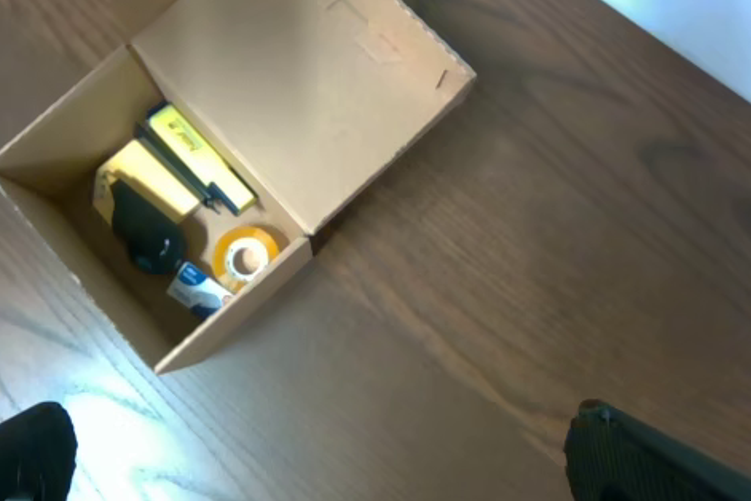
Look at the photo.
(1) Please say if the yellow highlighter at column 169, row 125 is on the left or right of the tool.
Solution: Left.
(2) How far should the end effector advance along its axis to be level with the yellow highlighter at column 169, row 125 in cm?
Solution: ~35.2 cm.
